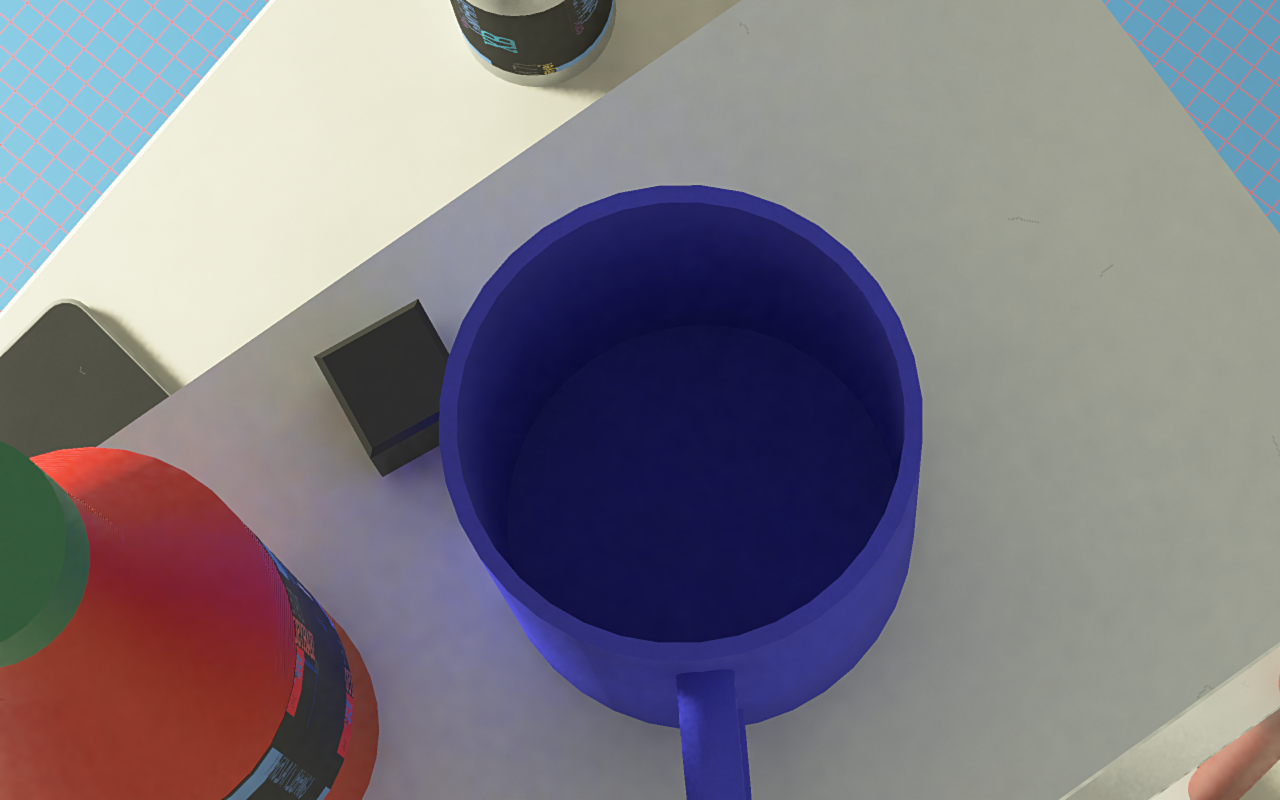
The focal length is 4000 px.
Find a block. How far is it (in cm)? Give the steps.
Location: (390, 385)
Edges: (366, 328), (432, 448)
Size in pixels = sqrt((432 - 366)**2 + (448 - 328)**2) = 137 px
Real size ~ 2.7 cm
Distance = focal length * real size / size in pixels = 4000 * 2.7 / 137 = 78.8 cm
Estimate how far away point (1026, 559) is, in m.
0.762
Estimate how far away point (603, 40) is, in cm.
139.6
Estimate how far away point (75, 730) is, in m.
0.594
